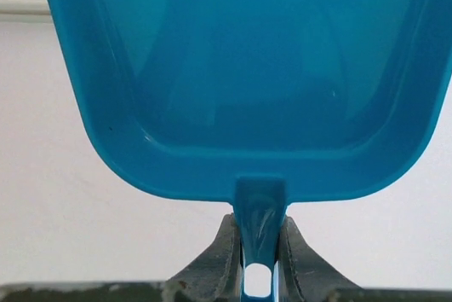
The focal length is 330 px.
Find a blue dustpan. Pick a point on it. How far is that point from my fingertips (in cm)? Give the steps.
Where the fingertips would meet: at (261, 219), depth ≈ 14.9 cm
Blue dustpan: at (259, 93), depth ≈ 12.0 cm
Forward = object depth − fingertip depth = 12.0 − 14.9 = -2.9 cm
Right of the fingertips ≈ -0.1 cm
Down from the fingertips ≈ -4.8 cm
Straight-line distance = √(forward² + right² + down²) = √((-2.9)² + (-0.1)² + (-4.8)²) = 5.6 cm
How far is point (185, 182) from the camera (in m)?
0.12
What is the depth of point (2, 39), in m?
0.32
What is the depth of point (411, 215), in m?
0.33
